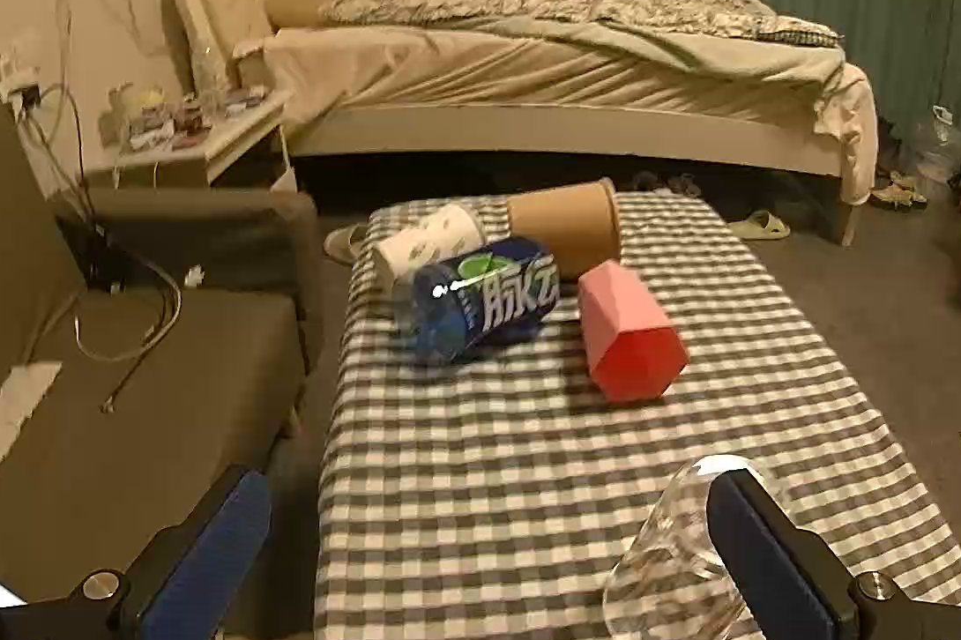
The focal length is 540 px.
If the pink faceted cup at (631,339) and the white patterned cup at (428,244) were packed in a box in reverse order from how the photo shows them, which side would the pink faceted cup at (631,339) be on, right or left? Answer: left
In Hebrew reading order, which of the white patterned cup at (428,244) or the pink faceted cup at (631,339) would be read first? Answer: the pink faceted cup
